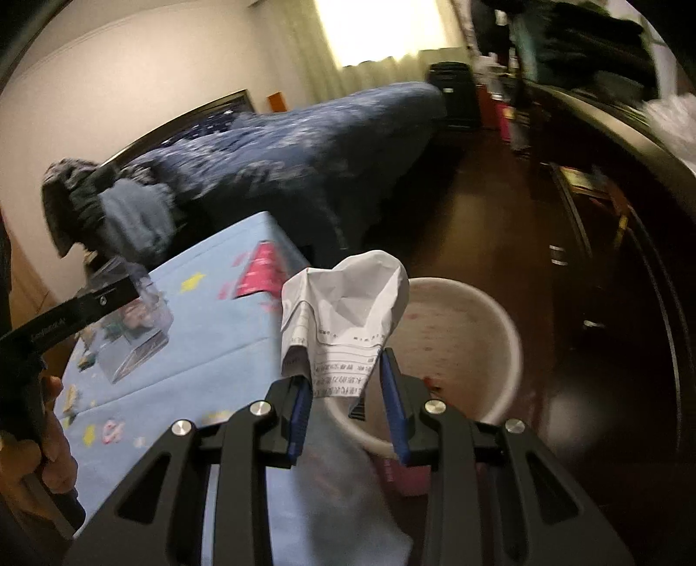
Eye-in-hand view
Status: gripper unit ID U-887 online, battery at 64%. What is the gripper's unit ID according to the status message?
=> The gripper's unit ID is U-887.
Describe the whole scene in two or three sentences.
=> A gripper holds a piece of white paper over a round, pale bin in a bedroom. To the left is a surface covered with a light blue patterned cloth, with a hand holding a black device at the edge of the view. Behind are a bed with dark blue bedding and a bright curtained window, while dark furniture stands along the right side.
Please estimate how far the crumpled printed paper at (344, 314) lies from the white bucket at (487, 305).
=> About 215 millimeters
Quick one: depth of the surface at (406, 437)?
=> About 67 millimeters
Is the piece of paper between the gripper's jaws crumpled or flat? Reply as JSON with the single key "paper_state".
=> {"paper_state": "crumpled"}
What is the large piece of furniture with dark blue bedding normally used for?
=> Sleeping or resting
